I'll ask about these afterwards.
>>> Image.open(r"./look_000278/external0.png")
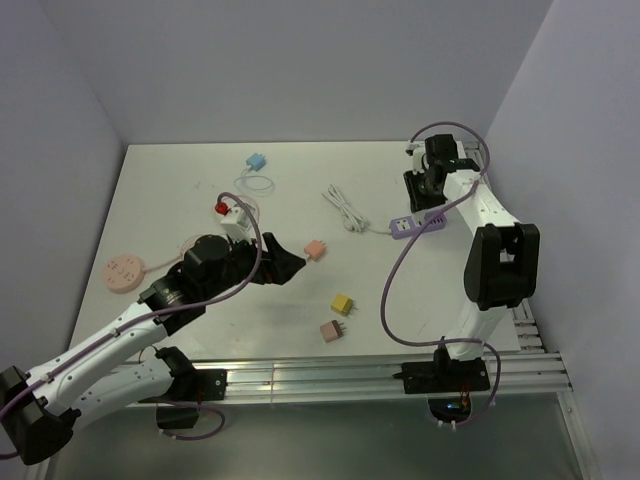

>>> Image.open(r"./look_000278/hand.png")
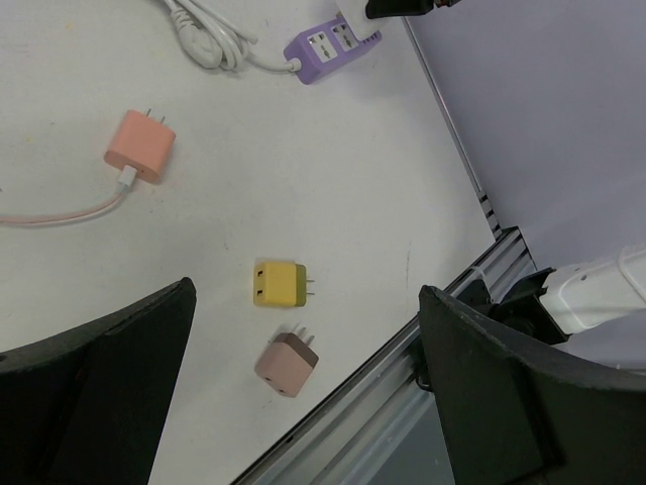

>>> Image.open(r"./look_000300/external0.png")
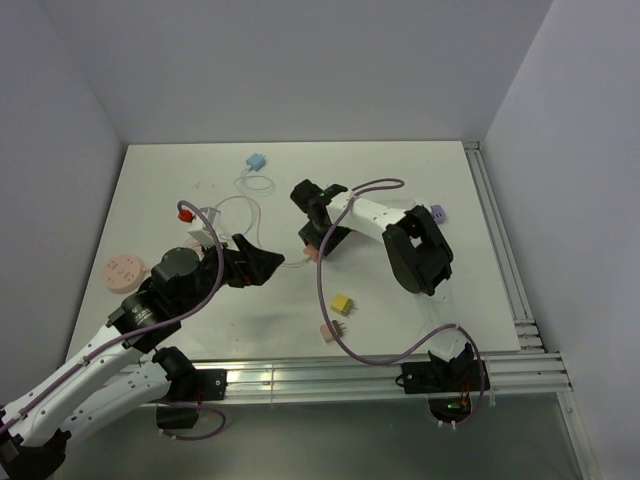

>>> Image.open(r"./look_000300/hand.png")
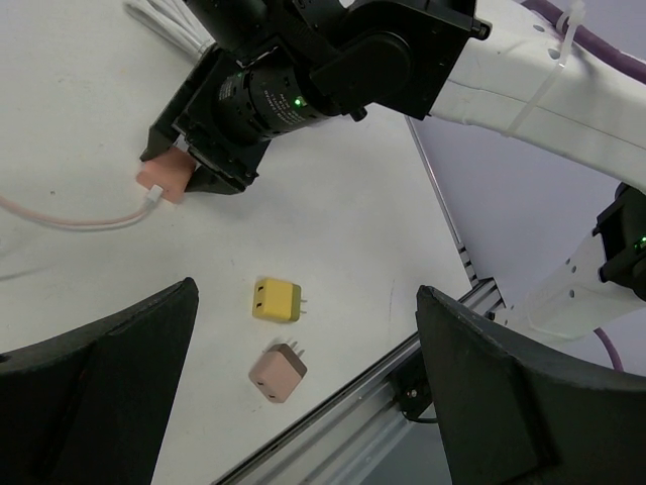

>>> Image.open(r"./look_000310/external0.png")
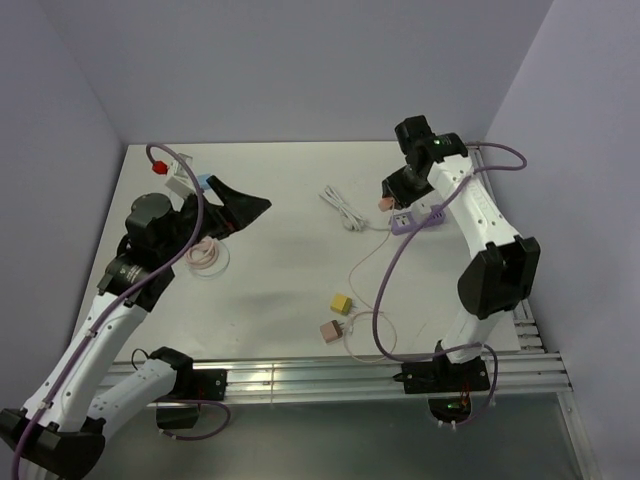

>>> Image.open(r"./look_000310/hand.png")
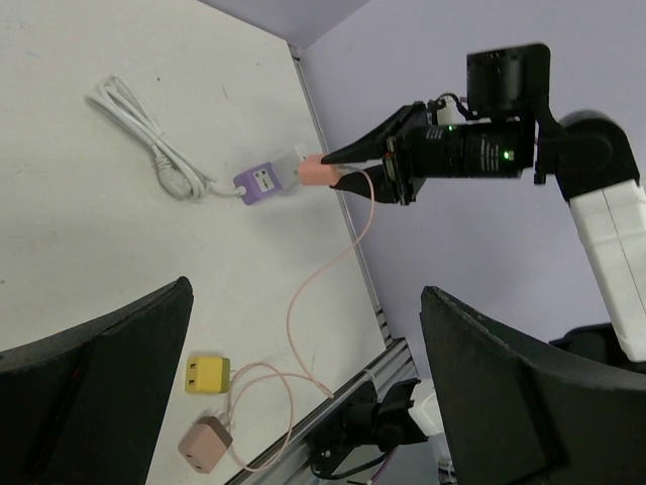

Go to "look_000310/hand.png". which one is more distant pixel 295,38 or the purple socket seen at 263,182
Pixel 295,38

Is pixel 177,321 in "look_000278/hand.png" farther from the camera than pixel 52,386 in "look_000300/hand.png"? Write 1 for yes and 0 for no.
1

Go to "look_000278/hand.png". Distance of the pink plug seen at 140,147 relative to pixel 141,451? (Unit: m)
0.266 metres

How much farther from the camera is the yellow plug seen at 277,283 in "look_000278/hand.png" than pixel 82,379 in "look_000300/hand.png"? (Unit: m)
0.290 metres

